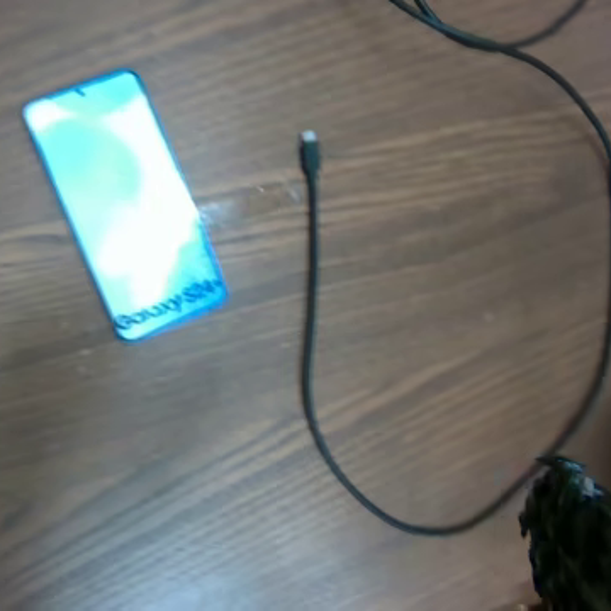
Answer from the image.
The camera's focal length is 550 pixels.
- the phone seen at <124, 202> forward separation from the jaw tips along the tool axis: 26.4 centimetres
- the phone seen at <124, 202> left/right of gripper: left
